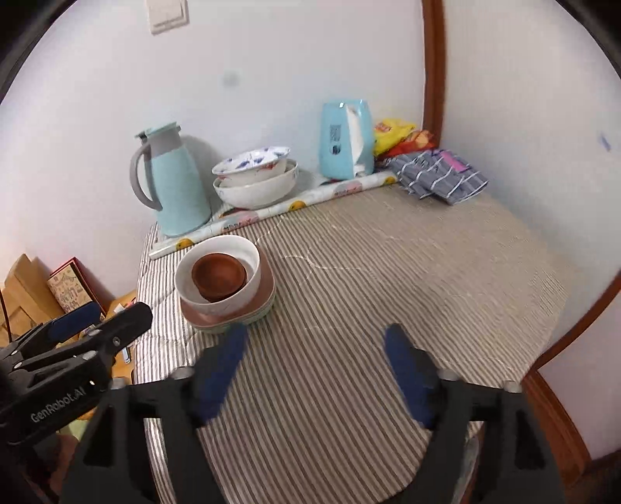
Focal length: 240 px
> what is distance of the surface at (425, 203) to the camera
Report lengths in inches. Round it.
About 20 inches from the camera.
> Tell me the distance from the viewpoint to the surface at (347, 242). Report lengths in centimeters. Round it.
Roughly 42 centimeters from the viewpoint.
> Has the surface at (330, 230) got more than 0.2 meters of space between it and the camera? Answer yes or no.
yes
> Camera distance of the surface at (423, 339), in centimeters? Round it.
Roughly 28 centimeters from the viewpoint.
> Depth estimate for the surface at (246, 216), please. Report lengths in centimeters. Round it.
About 46 centimeters.
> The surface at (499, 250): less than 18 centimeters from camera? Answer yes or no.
no
